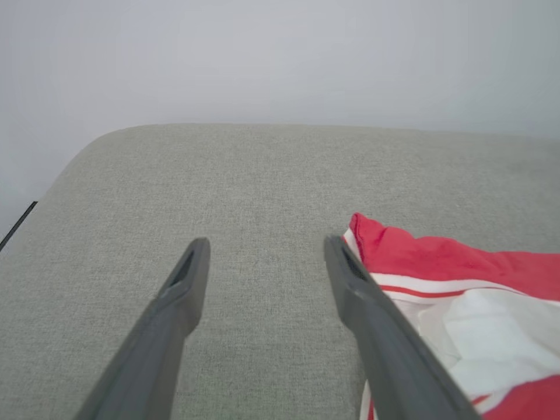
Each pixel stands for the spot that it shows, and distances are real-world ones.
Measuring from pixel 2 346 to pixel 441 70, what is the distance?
70.3 centimetres

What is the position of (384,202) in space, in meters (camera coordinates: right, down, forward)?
(0.105, -0.008, 0.296)

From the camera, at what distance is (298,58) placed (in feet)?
1.647

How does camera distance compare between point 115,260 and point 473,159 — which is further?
point 473,159

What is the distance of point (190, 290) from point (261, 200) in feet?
0.728

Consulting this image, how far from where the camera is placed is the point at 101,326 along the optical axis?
0.206 meters

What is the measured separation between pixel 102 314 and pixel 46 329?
0.042 meters

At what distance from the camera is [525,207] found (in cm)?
29.5

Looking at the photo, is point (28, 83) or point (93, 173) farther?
point (28, 83)

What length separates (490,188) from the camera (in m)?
0.316

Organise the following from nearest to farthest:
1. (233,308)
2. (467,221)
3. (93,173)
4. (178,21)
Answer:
(233,308) < (467,221) < (93,173) < (178,21)

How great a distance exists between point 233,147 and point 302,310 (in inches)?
9.33

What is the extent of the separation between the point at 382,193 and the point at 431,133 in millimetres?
173

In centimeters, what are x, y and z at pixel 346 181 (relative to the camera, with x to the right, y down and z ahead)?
(7.3, -3.3, 32.1)

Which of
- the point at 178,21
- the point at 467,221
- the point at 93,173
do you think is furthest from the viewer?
the point at 178,21

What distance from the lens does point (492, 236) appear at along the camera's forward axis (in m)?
0.267

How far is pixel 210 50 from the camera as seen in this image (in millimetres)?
485

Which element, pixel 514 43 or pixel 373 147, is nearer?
pixel 373 147

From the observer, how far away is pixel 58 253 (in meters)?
0.252

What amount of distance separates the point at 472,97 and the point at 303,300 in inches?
22.88

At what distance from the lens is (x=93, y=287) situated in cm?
22.8

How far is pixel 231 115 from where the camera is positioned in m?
0.570

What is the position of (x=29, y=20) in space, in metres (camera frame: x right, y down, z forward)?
(-0.423, -0.321, 0.430)
